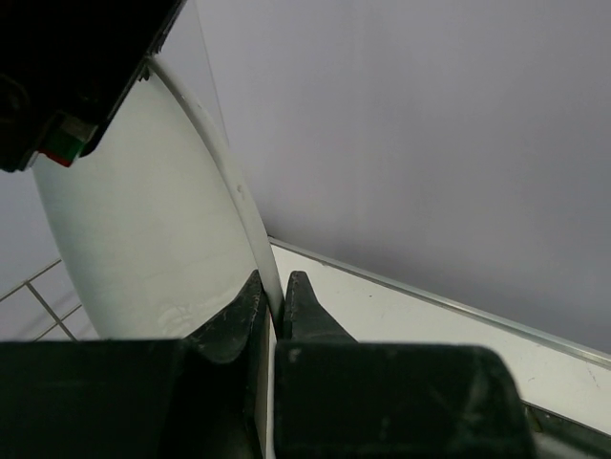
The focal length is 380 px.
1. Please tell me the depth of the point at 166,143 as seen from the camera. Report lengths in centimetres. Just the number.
17
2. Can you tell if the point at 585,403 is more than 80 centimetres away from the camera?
no
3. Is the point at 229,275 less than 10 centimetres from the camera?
no
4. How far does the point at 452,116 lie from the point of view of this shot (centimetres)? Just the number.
40
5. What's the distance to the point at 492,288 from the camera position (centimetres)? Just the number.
51
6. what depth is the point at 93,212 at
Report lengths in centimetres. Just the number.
21
